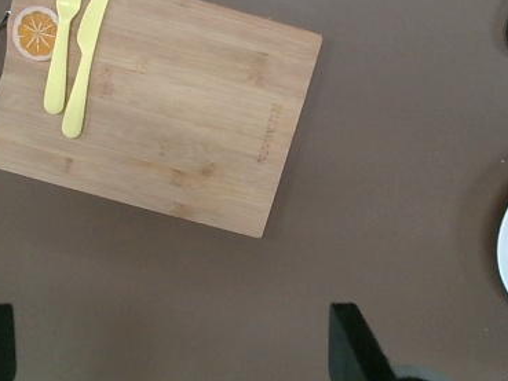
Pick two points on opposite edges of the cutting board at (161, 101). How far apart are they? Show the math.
Real size ≈ 32.0 cm
Endpoints: (6, 59), (290, 137)
Apparent size = √((290 − 6)² + (137 − 59)²) = 295 px
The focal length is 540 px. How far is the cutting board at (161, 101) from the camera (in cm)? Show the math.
Depth = focal length × real size ÷ apparent size = 540 × 32.0 ÷ 295 = 58.6 cm
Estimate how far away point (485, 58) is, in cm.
58.0
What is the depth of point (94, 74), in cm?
57.7
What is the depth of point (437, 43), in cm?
57.8
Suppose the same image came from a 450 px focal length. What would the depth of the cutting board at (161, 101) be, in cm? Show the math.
Depth = focal length × real size ÷ apparent size = 450 × 32.0 ÷ 295 = 48.8 cm
